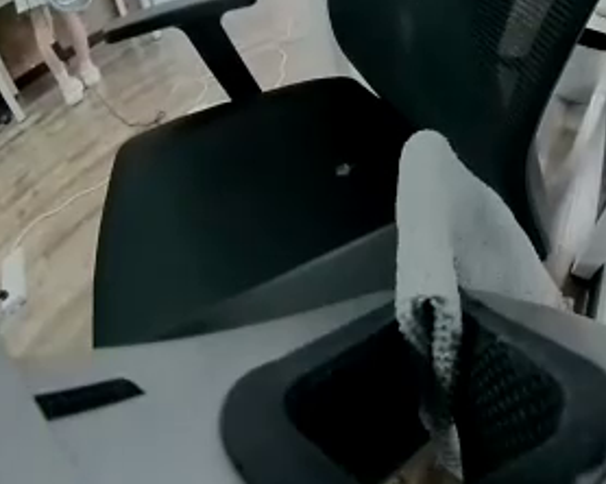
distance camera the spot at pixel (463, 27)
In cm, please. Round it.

Roughly 21 cm

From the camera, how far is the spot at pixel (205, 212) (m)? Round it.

Roughly 0.45 m

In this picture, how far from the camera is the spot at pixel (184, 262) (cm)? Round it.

Roughly 41 cm

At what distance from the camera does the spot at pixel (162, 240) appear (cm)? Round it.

Roughly 44 cm

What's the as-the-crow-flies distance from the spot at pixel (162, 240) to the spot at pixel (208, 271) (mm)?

Roughly 87 mm

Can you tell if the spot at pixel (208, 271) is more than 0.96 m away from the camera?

No

